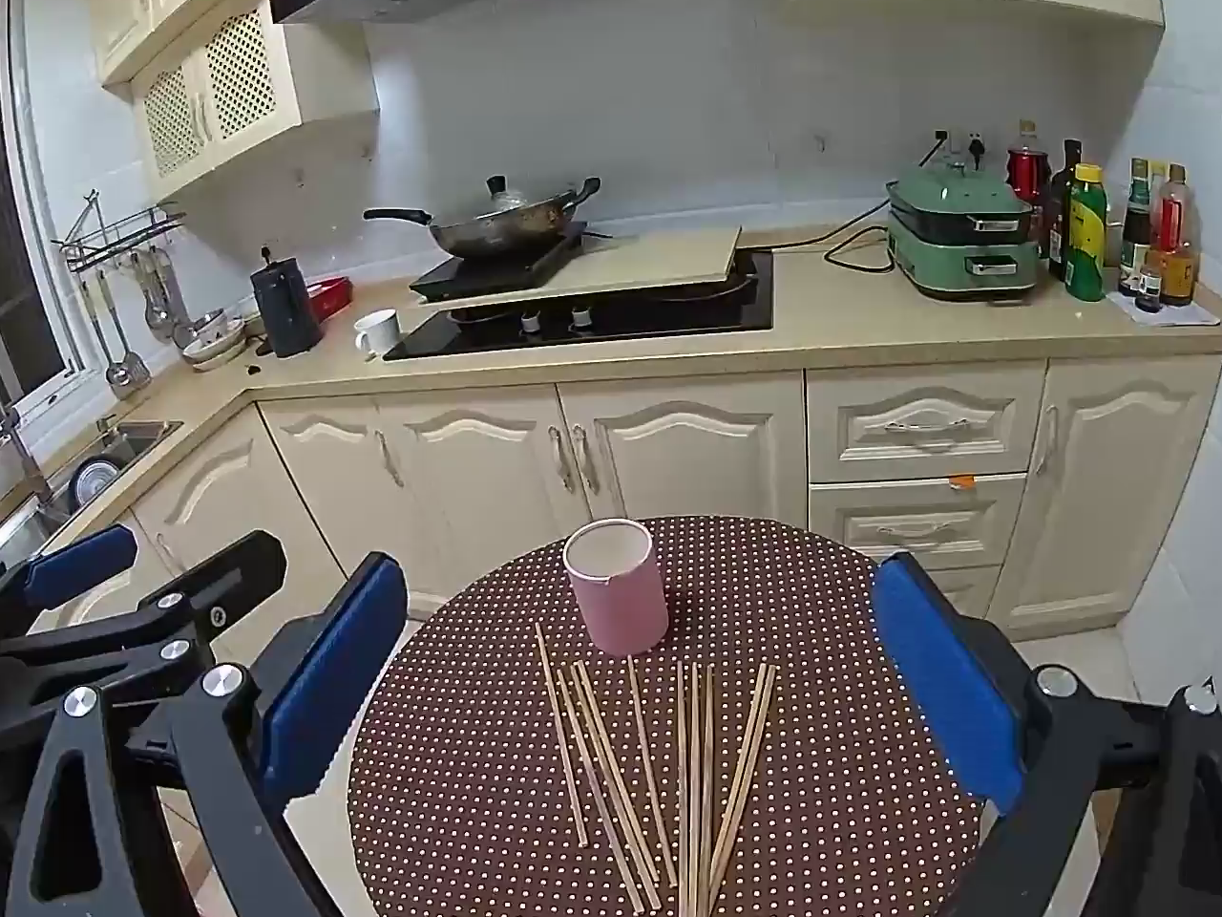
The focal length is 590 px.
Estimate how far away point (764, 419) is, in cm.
91.5
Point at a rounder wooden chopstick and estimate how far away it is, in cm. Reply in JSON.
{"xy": [536, 623], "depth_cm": 56.9}
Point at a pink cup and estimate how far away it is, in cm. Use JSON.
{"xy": [621, 597], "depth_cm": 48.1}
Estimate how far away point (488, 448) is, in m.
1.071
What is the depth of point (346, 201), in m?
1.503
